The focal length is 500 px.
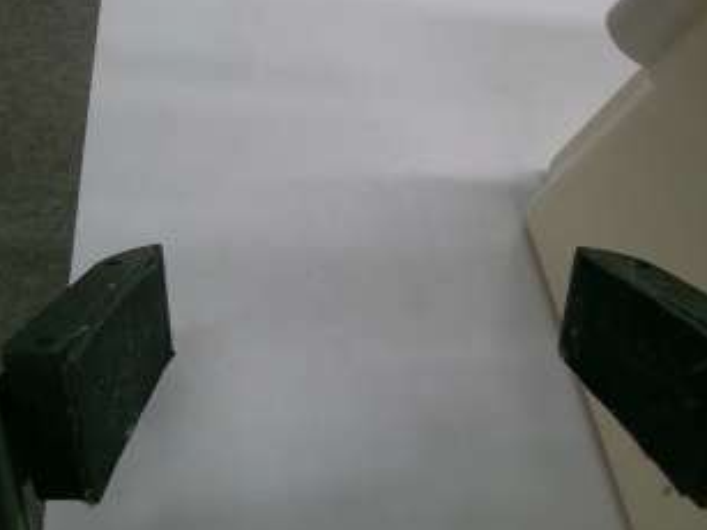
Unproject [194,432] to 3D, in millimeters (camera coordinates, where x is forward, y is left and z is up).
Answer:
(125, 41, -43)

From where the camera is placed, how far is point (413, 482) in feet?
0.443

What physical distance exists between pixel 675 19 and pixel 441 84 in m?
0.094

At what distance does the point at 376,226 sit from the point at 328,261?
0.021 meters

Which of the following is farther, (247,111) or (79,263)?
(247,111)

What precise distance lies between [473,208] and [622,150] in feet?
0.176

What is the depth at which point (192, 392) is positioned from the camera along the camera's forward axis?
0.129 meters

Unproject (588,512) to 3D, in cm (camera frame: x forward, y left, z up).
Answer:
(14.4, -6.5, -6.9)

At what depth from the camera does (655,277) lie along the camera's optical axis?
82 millimetres

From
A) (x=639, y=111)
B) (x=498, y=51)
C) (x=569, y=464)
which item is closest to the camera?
(x=639, y=111)

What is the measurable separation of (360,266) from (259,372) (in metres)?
0.045

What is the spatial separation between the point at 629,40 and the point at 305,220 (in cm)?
9.3

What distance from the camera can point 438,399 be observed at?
0.146m

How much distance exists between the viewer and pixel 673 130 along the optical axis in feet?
0.371

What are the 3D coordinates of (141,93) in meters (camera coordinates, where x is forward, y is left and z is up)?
(0.157, 0.069, 0.056)

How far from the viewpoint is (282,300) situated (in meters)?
0.144

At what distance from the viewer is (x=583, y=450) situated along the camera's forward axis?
0.151 meters

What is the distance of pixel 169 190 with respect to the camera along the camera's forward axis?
0.148 metres

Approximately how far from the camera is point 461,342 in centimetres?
15.4

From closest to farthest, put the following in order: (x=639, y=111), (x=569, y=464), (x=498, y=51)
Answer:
1. (x=639, y=111)
2. (x=569, y=464)
3. (x=498, y=51)

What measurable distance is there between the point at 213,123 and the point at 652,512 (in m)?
0.168

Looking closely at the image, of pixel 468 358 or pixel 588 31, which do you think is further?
pixel 588 31

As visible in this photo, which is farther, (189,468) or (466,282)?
(466,282)
